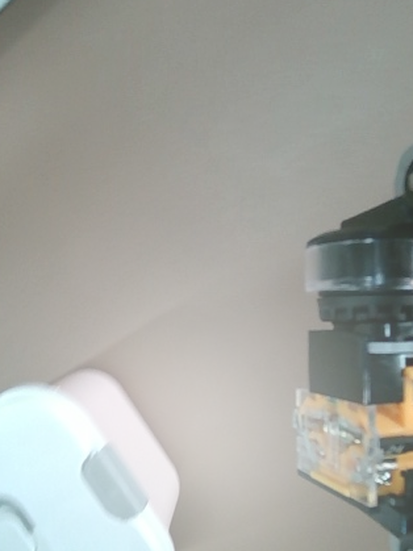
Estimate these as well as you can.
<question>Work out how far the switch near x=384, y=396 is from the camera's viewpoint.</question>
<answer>Roughly 0.116 meters from the viewpoint.</answer>
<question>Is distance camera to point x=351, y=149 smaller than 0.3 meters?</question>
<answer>no</answer>
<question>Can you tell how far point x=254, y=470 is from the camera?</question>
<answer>Maybe 0.558 meters.</answer>
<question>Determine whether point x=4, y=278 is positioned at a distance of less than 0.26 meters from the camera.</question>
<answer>no</answer>
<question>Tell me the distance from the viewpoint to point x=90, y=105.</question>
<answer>0.544 meters from the camera.</answer>
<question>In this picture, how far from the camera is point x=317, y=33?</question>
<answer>Close to 0.494 meters.</answer>
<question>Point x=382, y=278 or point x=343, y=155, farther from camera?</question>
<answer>Point x=343, y=155 is more distant.</answer>
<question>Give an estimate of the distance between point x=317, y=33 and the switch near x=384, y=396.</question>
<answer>Around 0.456 meters.</answer>
